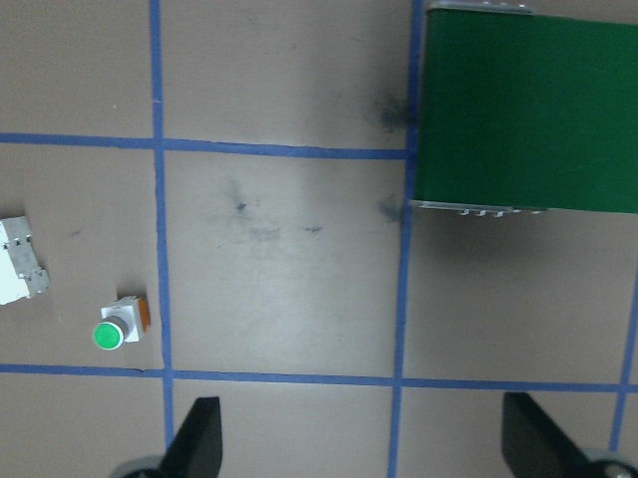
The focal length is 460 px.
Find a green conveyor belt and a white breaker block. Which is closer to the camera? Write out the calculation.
Green conveyor belt: at (527, 110), depth: about 37.2 cm
White breaker block: at (19, 272), depth: about 43.4 cm
Comparison: 37.2 < 43.4
Closer: green conveyor belt
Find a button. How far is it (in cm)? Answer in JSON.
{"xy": [120, 324], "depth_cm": 42.2}
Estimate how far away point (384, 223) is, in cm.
45.8
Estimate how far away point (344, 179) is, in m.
0.450
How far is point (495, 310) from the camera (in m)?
0.474
